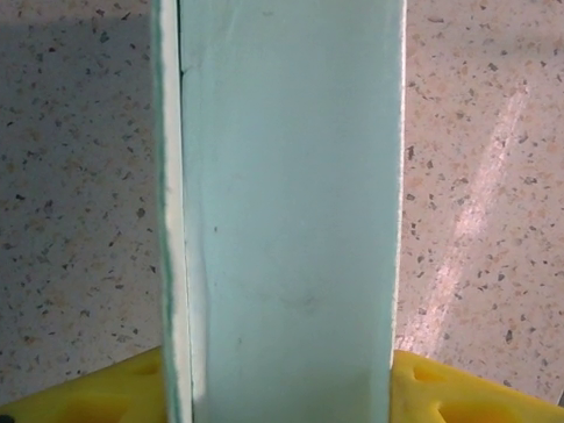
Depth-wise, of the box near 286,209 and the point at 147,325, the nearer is the box near 286,209.
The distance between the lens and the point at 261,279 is 2.8 in.
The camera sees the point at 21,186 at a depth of 7.0 in.
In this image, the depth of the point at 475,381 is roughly 2.9 in.
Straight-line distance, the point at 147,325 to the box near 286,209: 5.2 in.
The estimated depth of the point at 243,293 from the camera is 2.8 in.
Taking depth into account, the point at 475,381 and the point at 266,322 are 1.4 in apart.
